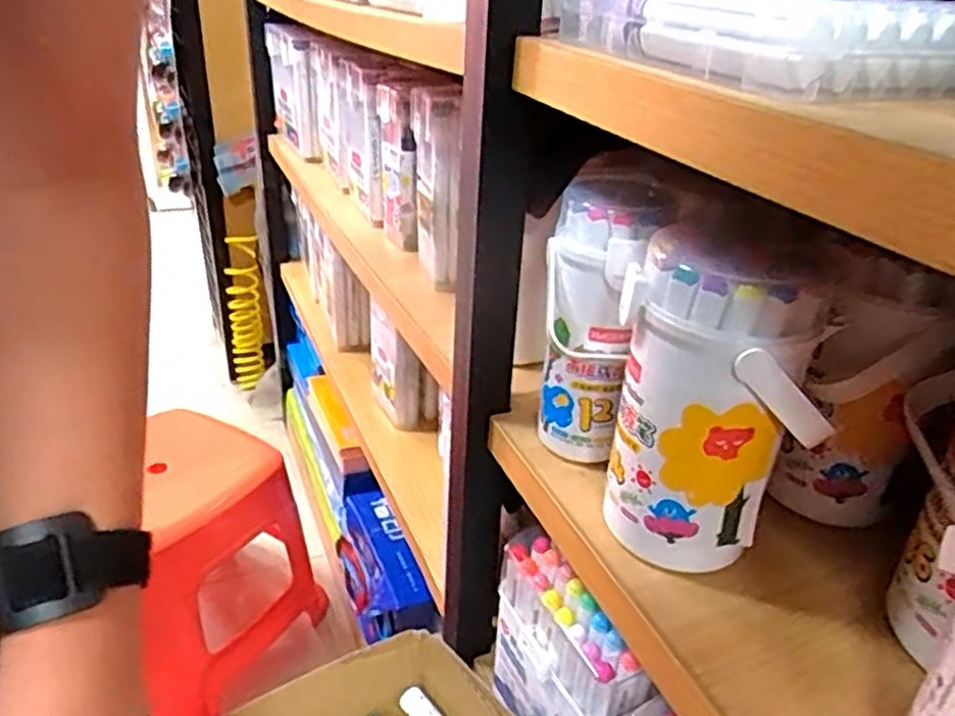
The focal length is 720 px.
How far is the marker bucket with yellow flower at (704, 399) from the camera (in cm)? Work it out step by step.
Endpoints: (717, 223), (686, 572)
Actual span ≈ 16.4 cm
Span in the image = √((717 − 686)² + (572 − 223)²) = 350 px
Distance from the camera = focal length × actual span / span in the image = 720 × 16.4 / 350 = 33.7 cm
